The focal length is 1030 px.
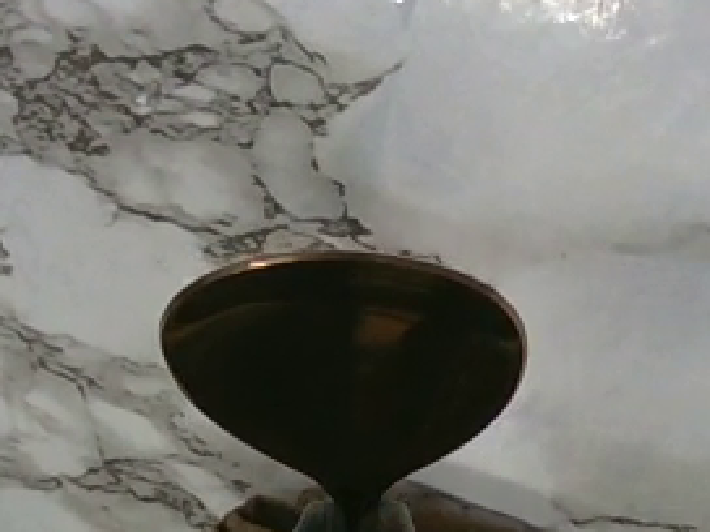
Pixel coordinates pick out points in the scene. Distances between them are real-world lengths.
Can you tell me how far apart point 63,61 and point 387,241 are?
0.276ft

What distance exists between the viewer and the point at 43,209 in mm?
249

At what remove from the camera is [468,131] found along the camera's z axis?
21.1 centimetres

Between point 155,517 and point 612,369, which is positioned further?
point 155,517

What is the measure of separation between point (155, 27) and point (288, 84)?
0.033 metres

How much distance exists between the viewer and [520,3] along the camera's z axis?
0.203 m

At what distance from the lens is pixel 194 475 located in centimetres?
25.1

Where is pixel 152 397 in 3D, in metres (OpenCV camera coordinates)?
(-0.049, 0.032, 0.251)

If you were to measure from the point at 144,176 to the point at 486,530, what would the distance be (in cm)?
11.1

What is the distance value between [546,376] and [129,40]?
11.6 centimetres

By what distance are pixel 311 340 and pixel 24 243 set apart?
0.462 feet

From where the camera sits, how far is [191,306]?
13.7 centimetres

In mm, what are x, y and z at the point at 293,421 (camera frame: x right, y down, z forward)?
(-8, 21, 136)

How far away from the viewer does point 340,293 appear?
0.133 meters

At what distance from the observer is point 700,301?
0.202 metres

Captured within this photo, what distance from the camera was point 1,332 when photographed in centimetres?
26.1

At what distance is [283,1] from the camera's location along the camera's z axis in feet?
0.718

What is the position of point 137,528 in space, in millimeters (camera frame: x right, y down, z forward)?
(-56, 68, 261)

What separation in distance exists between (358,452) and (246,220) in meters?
0.105

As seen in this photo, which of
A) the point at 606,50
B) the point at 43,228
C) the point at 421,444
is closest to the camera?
the point at 421,444

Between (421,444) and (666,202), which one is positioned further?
(666,202)

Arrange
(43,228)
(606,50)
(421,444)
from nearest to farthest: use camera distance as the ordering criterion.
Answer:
(421,444) < (606,50) < (43,228)

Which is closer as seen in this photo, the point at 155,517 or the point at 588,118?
the point at 588,118
